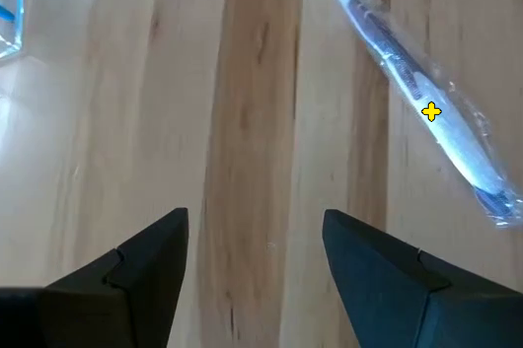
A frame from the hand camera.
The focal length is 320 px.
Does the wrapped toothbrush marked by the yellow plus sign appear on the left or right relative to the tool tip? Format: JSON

{"estimate": "right"}

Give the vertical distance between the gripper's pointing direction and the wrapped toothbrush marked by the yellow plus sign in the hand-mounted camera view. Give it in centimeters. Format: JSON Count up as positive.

{"up_cm": 3.3}

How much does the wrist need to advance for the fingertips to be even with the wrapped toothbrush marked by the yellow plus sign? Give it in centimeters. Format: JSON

{"estimate_cm": 4.4}

